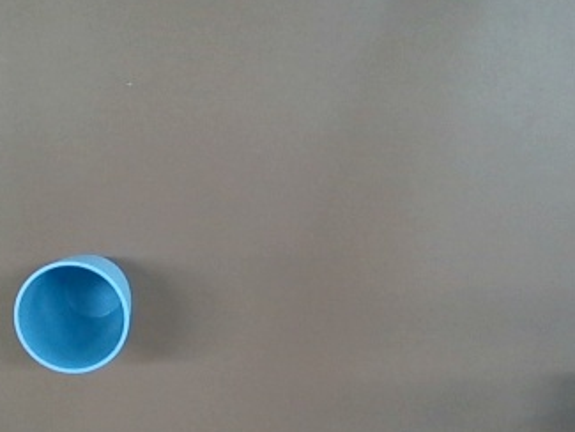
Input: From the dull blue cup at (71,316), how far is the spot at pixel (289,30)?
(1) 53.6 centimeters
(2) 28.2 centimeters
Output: (2) 28.2 centimeters
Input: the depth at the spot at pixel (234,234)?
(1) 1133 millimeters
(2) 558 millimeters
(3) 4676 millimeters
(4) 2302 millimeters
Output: (2) 558 millimeters
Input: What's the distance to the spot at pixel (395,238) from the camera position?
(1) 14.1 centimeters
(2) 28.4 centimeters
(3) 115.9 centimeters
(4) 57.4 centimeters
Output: (4) 57.4 centimeters
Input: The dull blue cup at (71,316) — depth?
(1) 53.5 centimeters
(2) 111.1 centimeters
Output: (1) 53.5 centimeters
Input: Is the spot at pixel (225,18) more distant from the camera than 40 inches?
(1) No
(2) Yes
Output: (1) No
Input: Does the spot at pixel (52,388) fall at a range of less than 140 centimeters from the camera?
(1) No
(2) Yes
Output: (2) Yes
